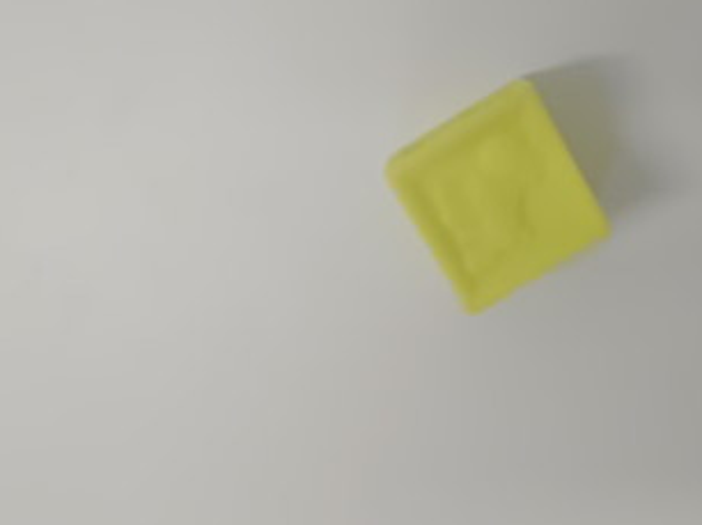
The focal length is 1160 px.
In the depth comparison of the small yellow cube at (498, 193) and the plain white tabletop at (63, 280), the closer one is the small yellow cube.
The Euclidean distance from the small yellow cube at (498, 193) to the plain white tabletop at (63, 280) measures 17.0 cm.
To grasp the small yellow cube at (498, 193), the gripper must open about 5.2 cm.
